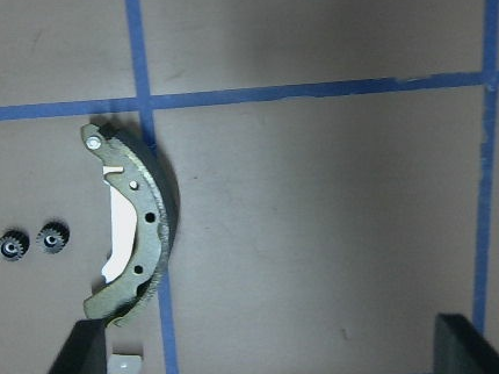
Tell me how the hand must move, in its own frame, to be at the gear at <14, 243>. left by 6.8 inches, down by 2.0 inches, forward by 9.4 inches
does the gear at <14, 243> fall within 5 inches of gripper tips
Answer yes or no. no
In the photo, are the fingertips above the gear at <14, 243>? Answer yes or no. no
